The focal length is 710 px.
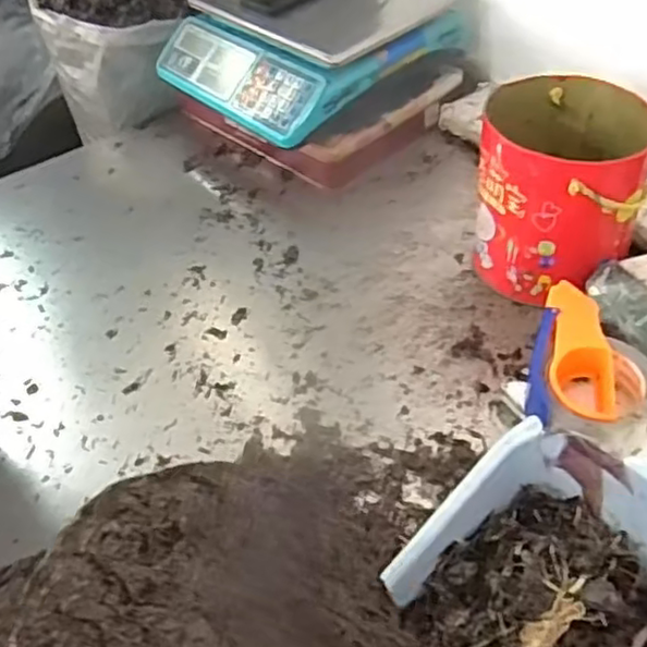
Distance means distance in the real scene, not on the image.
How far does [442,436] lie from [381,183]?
1.428 ft

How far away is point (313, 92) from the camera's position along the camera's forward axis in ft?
2.970

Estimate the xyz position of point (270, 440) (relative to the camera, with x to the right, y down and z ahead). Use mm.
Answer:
(-51, 113, 693)

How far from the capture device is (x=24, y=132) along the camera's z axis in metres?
1.594

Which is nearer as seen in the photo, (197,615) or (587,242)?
(197,615)

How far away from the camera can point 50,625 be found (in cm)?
27.1

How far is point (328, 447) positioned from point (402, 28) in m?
0.581

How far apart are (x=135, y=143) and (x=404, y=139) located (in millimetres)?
440

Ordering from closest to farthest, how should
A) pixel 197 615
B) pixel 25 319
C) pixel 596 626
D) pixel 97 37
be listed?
pixel 197 615 → pixel 596 626 → pixel 25 319 → pixel 97 37

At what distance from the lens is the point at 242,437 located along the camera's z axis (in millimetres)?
700

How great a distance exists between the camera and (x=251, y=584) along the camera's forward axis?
33.3 centimetres

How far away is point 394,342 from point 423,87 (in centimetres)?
47.1

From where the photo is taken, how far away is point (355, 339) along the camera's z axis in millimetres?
780

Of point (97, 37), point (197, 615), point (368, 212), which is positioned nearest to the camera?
point (197, 615)

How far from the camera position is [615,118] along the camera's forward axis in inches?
29.99

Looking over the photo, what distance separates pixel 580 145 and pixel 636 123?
0.071 metres

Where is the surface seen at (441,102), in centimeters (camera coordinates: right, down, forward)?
(17.6, -32.8, 105.4)

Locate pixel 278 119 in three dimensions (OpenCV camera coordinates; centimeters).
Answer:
(-6.0, -27.0, 93.2)

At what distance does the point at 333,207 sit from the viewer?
3.161ft

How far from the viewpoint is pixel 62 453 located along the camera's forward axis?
0.703 m

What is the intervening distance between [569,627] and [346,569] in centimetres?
19.9

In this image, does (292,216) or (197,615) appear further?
(292,216)

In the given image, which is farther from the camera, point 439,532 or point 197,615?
point 439,532
